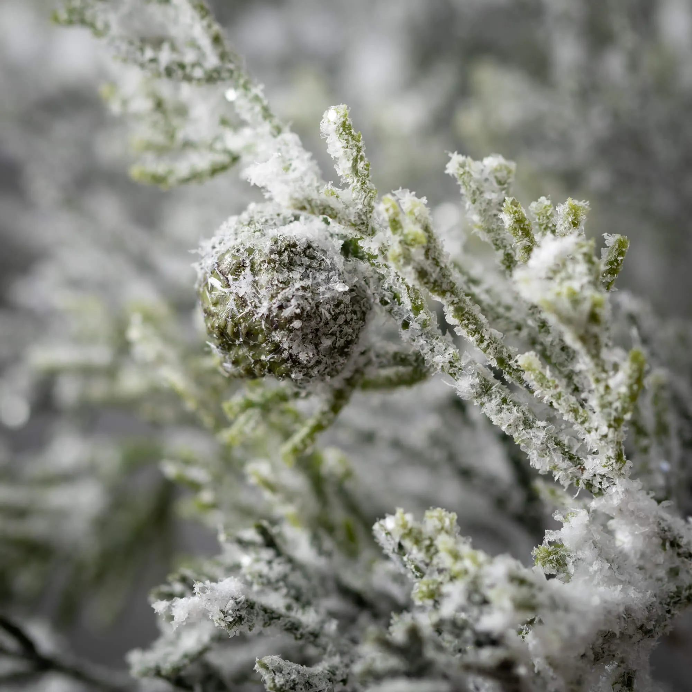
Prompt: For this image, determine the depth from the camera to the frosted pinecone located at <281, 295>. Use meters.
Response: 0.053 meters

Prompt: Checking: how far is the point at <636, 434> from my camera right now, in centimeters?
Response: 6.7 centimeters

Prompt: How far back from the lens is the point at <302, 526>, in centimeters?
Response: 7.0 centimeters

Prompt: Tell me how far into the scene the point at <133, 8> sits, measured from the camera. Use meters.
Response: 0.063 meters

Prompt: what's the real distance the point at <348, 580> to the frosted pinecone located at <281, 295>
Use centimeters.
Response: 2.7 centimeters

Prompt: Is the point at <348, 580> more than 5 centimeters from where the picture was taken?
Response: yes

